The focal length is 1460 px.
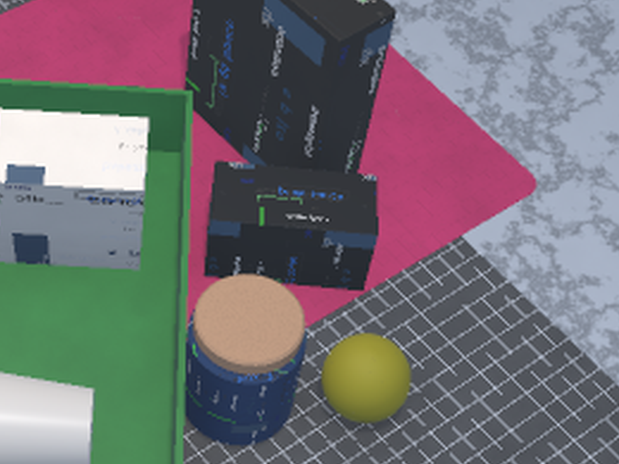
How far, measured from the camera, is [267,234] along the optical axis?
1.13 m

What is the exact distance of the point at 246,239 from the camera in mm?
1134

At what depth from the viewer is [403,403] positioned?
3.566 ft

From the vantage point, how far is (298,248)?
114.2 centimetres

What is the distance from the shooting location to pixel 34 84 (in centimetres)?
117.9
